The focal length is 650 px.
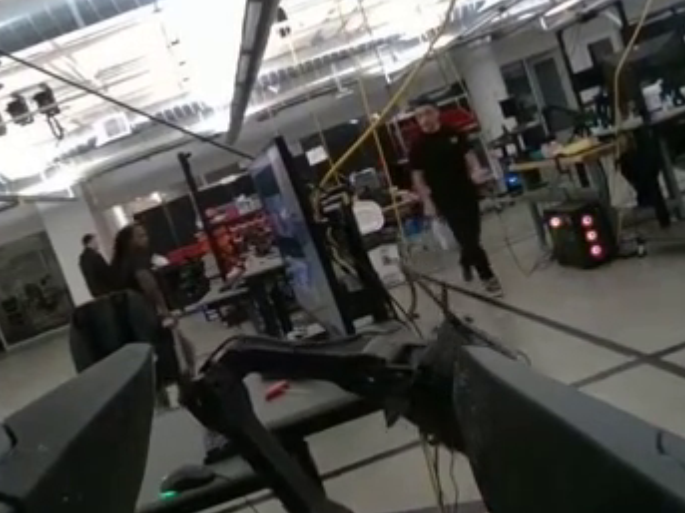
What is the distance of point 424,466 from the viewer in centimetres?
306.3

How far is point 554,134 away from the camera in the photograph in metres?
6.03

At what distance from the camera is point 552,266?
5817mm

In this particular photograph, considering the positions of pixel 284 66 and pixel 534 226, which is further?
pixel 534 226

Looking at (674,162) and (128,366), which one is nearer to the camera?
(128,366)

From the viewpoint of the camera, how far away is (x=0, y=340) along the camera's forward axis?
4.95 m

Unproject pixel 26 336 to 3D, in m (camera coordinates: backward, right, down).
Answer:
(-5.037, -2.592, 0.659)

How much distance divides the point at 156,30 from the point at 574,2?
3.52 metres

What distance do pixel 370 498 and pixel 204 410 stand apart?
2287mm

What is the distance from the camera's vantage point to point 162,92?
507.8 centimetres

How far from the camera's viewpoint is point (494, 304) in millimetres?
5343

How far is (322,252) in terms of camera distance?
1.23 m

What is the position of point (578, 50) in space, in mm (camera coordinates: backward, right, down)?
(-5947, 1992, -1769)

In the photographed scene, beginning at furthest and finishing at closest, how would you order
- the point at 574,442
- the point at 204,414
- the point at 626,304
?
1. the point at 626,304
2. the point at 204,414
3. the point at 574,442

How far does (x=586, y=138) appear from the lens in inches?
223.35

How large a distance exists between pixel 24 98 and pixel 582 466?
17.837 ft

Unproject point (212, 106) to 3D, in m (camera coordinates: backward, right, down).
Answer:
(-5.272, -1.075, -1.232)

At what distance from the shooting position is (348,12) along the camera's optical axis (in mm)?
5406

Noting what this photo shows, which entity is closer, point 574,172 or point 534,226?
point 574,172

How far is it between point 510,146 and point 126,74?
339.9cm

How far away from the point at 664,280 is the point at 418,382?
4416 mm

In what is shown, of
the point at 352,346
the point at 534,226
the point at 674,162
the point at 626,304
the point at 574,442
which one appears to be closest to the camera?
the point at 574,442

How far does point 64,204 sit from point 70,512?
5.63 metres
